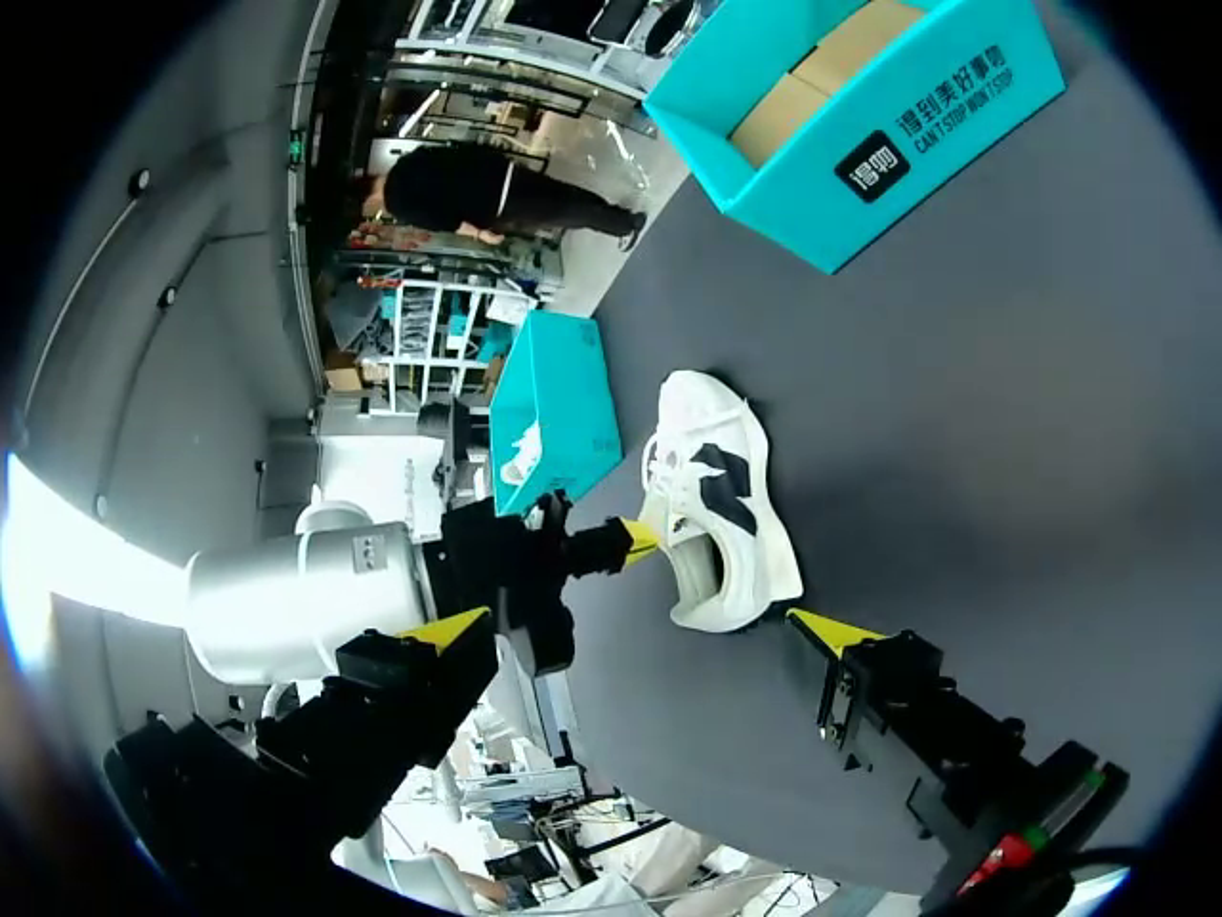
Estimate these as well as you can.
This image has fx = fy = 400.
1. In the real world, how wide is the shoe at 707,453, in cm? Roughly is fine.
13
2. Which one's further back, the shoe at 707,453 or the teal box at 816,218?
shoe
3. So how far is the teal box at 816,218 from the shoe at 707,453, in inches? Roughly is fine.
9
